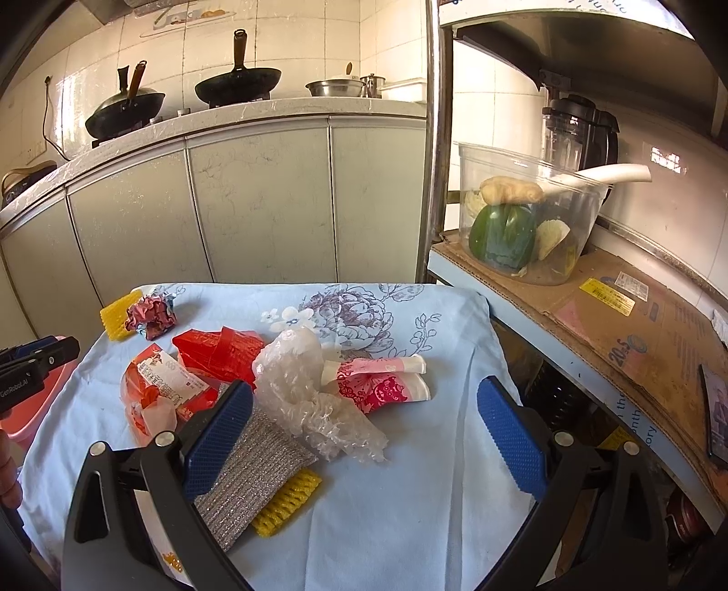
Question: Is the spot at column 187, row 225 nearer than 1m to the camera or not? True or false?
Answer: true

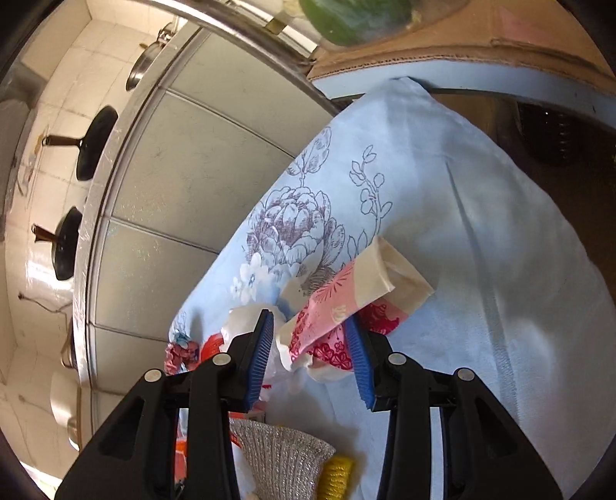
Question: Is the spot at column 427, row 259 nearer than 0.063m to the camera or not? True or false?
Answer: false

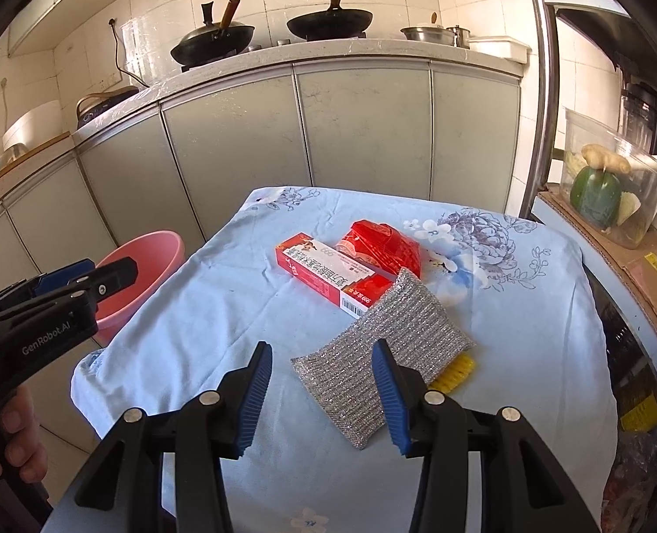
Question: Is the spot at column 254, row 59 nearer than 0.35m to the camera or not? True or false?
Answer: false

